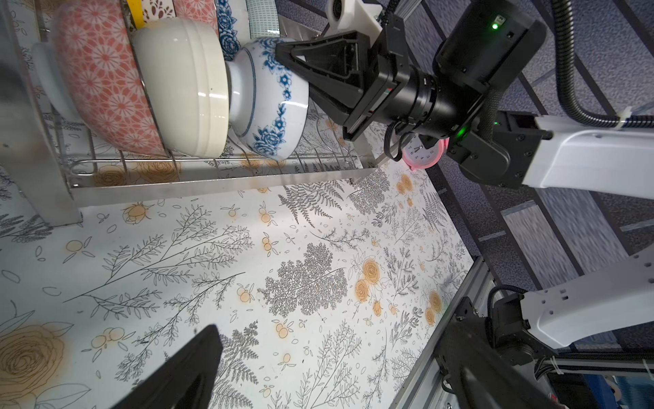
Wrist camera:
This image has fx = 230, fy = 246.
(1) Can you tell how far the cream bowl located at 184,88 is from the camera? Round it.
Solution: ~17 centimetres
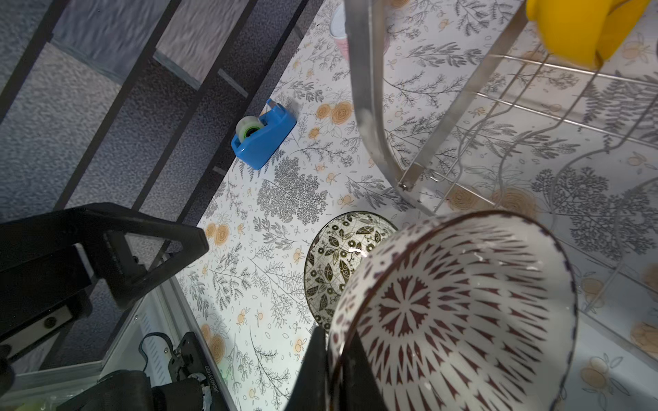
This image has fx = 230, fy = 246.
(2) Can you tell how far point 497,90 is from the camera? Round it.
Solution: ~26 centimetres
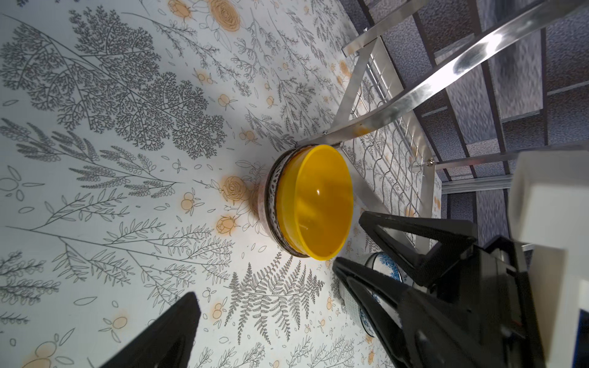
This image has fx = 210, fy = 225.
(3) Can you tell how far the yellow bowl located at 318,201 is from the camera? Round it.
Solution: ~26 centimetres
